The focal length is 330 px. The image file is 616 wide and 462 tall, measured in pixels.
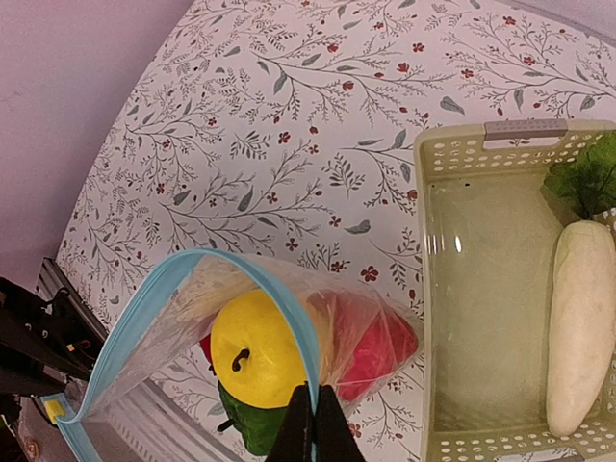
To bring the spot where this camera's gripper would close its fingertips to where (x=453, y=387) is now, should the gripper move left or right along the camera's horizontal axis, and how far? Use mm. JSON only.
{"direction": "right", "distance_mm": 140}

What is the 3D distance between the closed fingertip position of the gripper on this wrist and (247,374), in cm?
9.0

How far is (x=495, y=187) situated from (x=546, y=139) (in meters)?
0.07

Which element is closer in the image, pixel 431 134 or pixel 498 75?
pixel 431 134

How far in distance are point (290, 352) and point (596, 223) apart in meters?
0.28

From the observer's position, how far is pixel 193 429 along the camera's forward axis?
35.8cm

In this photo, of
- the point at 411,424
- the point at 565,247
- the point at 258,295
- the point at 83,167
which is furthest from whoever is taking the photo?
the point at 83,167

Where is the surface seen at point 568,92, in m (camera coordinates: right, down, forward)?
(0.312, -0.164, 0.286)

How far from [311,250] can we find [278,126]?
168mm

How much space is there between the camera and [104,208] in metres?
0.50

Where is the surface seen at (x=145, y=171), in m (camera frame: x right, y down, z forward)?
(-0.263, -0.092, 0.479)

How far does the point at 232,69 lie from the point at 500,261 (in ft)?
1.49

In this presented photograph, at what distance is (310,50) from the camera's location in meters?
0.42

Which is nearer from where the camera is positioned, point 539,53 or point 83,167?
point 539,53

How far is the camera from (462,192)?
1.018ft

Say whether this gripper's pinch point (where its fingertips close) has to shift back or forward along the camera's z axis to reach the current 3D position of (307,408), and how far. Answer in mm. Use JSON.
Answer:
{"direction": "back", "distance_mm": 17}

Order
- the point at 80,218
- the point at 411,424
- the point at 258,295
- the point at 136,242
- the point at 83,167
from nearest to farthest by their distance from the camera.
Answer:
1. the point at 258,295
2. the point at 411,424
3. the point at 136,242
4. the point at 80,218
5. the point at 83,167

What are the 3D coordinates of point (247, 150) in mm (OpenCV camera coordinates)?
(-80, -102, 415)

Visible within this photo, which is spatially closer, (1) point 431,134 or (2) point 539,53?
(1) point 431,134

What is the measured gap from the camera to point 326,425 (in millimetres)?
68

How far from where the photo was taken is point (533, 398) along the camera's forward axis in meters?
0.24

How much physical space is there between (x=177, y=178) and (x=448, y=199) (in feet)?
1.19

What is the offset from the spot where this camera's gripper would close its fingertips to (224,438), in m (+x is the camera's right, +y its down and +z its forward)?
(-0.107, 0.208, 0.249)

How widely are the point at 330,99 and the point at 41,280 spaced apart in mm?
690

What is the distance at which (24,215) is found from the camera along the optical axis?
1.595 feet

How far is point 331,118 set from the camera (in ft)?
1.26

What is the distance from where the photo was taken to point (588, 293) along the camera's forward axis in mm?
201
